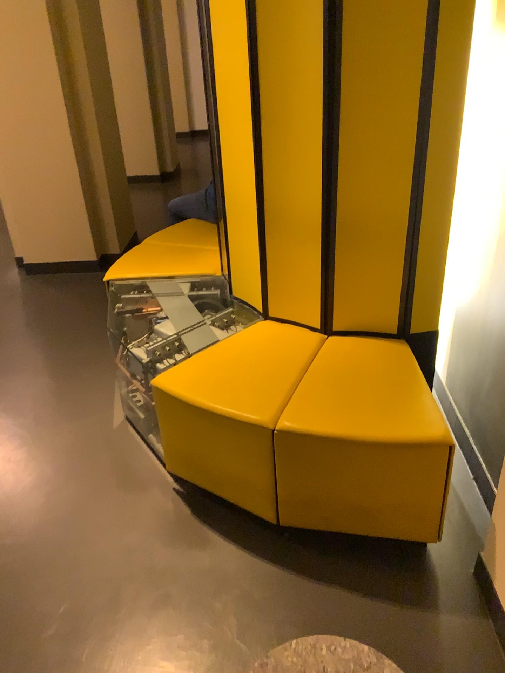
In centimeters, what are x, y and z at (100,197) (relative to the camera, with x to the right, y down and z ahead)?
(-109, -95, 403)

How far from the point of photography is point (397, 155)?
1.80 meters

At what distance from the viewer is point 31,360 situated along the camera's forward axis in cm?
307

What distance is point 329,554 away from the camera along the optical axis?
6.07 ft

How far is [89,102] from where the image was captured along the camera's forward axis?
12.2 feet

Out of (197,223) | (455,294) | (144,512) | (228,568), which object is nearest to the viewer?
(228,568)

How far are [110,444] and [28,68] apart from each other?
2.52 metres

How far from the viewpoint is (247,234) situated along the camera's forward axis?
224 cm

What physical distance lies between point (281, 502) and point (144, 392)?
0.75 m

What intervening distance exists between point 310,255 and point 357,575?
1.10m

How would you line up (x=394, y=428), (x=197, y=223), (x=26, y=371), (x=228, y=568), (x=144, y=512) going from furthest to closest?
(x=197, y=223)
(x=26, y=371)
(x=144, y=512)
(x=228, y=568)
(x=394, y=428)

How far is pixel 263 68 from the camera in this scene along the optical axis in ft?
6.05

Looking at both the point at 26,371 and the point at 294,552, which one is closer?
the point at 294,552

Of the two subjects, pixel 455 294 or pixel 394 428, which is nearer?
pixel 394 428

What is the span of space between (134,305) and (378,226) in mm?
1248

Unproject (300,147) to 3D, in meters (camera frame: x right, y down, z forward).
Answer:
(0.16, -0.62, 1.89)

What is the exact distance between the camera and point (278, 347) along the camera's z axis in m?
2.06

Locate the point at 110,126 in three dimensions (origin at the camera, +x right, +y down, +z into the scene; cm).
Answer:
(-98, -141, 388)

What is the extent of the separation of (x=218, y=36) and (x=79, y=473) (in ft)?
5.70

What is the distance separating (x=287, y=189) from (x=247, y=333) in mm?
561

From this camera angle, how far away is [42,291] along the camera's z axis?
12.8 feet

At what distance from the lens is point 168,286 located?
8.82 feet

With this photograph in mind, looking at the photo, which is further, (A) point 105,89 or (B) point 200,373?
(A) point 105,89
